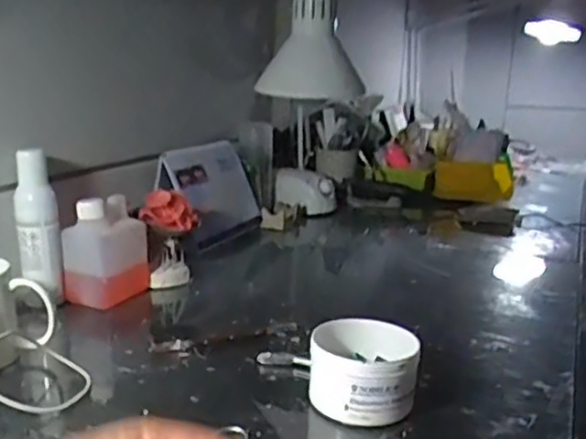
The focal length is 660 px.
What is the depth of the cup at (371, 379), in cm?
58.8
